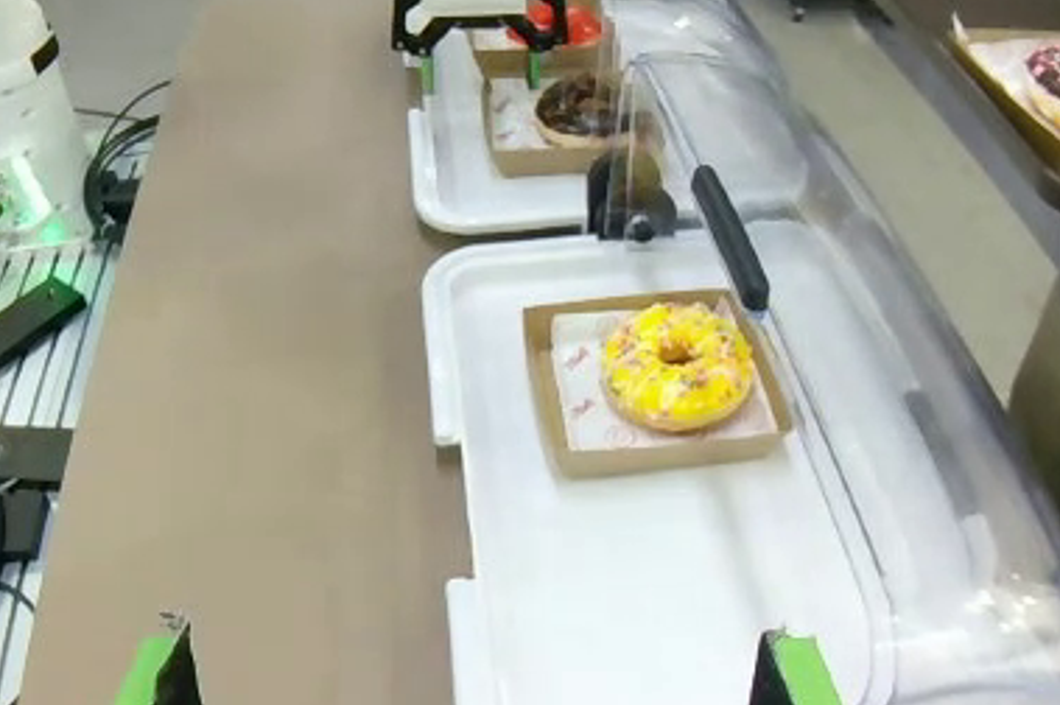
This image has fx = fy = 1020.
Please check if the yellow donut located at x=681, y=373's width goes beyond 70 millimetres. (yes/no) yes
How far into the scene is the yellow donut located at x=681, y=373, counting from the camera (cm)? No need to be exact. 60 centimetres
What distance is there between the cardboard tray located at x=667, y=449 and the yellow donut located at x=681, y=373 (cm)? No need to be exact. 5 centimetres
